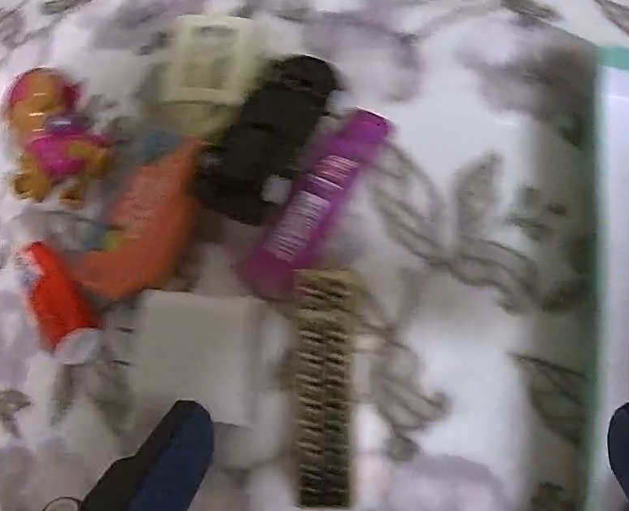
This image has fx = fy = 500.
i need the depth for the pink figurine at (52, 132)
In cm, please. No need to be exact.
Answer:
20 cm
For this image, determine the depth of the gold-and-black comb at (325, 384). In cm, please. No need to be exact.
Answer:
16 cm
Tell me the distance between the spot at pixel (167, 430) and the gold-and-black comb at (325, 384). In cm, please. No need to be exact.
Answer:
7 cm
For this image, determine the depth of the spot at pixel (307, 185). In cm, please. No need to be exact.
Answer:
19 cm
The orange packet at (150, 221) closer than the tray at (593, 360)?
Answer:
no
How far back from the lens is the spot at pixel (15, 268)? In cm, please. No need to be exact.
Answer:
21 cm
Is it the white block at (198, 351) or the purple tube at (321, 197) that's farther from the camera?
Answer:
the purple tube
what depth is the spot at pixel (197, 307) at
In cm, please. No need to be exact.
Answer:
16 cm
